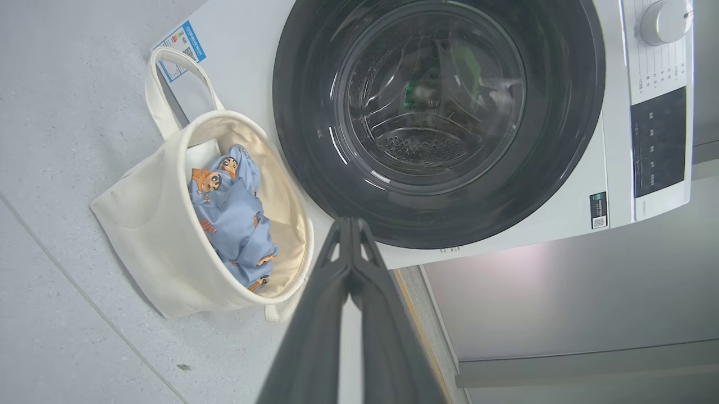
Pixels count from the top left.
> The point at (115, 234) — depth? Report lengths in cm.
39.1 centimetres
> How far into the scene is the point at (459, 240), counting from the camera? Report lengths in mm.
495 millimetres
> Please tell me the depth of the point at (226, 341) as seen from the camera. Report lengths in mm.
557 millimetres
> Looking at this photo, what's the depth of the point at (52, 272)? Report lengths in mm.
346 millimetres
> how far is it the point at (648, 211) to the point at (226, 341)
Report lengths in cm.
81.6 centimetres
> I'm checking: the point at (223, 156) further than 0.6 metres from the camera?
no
